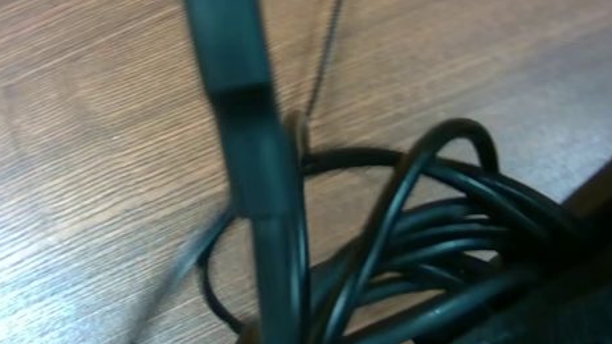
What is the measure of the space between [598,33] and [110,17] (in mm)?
284

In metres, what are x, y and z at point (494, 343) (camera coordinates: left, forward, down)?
(-0.036, 0.081, 0.032)

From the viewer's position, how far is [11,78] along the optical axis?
0.231m

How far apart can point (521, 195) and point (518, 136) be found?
6.79 inches

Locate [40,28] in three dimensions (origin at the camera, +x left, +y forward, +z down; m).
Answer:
(0.151, 0.239, -0.082)

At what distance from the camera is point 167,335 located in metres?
0.204

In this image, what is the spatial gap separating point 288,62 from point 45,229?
0.157 m

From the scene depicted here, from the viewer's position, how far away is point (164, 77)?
0.237 m

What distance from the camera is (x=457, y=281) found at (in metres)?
0.095

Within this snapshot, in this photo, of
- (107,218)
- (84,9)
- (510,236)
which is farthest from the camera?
(84,9)

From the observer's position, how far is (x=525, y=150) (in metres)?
0.242

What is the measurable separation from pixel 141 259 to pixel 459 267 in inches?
6.58

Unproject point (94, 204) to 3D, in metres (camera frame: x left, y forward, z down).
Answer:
(0.110, 0.217, 0.017)

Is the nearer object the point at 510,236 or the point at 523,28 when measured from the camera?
the point at 510,236

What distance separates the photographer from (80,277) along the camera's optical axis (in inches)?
8.18

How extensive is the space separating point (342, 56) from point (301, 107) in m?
0.039

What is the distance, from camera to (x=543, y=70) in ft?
0.838

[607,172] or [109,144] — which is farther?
[109,144]

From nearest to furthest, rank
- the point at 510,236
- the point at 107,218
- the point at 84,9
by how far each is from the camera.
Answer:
the point at 510,236 < the point at 107,218 < the point at 84,9

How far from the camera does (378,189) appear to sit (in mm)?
230

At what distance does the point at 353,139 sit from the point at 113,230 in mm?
135

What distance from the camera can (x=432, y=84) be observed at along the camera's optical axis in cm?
24.8

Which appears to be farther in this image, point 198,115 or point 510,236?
point 198,115
